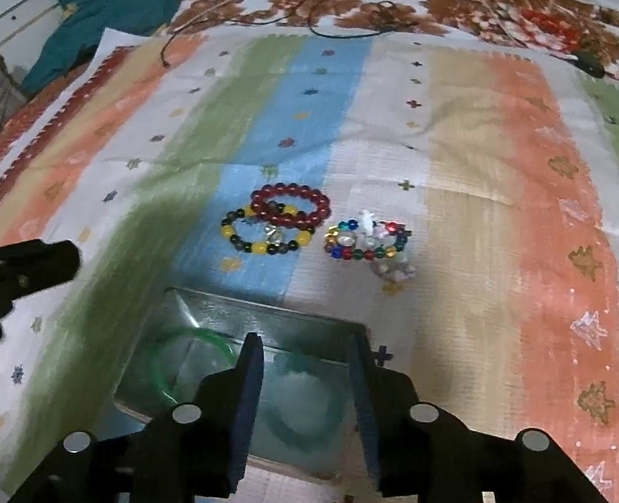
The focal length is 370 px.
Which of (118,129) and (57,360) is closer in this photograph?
(57,360)

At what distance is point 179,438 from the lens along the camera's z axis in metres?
0.070

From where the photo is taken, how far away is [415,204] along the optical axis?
1.112 ft

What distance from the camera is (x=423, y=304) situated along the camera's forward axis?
0.915 ft

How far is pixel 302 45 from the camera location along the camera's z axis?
0.573 m

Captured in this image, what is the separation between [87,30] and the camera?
2.176 ft

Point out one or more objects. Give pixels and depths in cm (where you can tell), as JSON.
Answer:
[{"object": "yellow-and-dark bead bracelet", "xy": [258, 236]}, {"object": "green bangle", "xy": [171, 365]}, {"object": "striped cloth", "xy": [553, 225], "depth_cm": 30.6}, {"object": "clear box", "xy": [193, 313]}, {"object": "red bead bracelet", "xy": [295, 200]}]

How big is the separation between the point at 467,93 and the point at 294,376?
0.436 m

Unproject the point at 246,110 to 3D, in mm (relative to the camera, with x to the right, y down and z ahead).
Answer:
(-85, -190, 468)

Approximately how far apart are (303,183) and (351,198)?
54 mm

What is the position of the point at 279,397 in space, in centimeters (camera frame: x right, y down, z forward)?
(-2.1, 10.2, 24.4)

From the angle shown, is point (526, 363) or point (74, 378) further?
point (74, 378)

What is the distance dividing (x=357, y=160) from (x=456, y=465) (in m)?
0.344

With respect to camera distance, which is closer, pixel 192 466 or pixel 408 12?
pixel 192 466

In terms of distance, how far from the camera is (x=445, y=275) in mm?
290

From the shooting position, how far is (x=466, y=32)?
22.67 inches

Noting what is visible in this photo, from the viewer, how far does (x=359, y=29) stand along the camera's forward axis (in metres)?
0.608

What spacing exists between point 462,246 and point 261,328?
185mm
